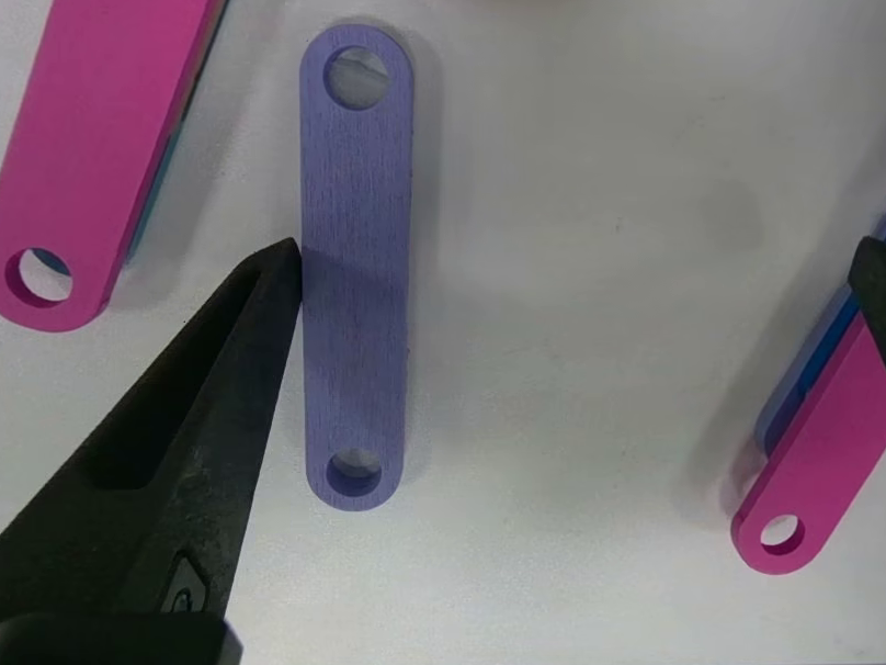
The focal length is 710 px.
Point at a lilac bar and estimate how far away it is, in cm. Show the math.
Location: (354, 262)
Endpoints: (356, 24), (356, 510)
Size in pixels = 510 - 24 = 486 px
Physical size ≈ 8.6 cm
Depth = focal length × physical size / size in pixels = 710 × 8.6 / 486 = 12.6 cm
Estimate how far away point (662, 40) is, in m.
0.125
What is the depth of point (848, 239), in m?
0.140
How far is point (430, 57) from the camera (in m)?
0.121
